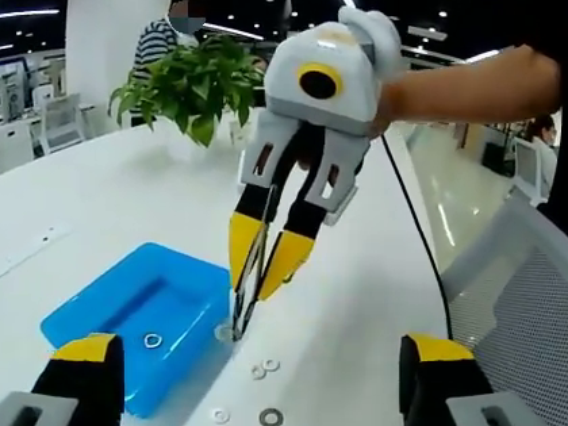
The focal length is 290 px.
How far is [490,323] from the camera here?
26.0 centimetres

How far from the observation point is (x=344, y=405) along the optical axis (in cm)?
20.3

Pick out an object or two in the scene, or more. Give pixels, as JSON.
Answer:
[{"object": "washer", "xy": [225, 330]}]

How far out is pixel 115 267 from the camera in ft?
0.839

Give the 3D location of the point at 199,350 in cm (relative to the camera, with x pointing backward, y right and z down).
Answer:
(-23.5, -7.6, 12.9)

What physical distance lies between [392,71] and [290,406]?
0.265 meters

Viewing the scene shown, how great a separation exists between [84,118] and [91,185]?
94.95 inches

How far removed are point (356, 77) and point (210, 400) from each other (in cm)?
26.1

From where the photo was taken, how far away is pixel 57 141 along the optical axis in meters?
1.922

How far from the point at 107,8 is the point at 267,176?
11.201 feet

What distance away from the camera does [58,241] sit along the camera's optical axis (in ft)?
1.164

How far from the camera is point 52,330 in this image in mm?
175

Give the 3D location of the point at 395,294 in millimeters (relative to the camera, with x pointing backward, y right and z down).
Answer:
(-337, 144, 103)

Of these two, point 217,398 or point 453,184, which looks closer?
point 217,398

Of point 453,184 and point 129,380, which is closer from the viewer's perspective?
point 129,380

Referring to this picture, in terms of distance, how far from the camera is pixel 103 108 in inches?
96.61

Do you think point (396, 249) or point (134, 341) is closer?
point (134, 341)

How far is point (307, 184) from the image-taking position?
0.189 metres
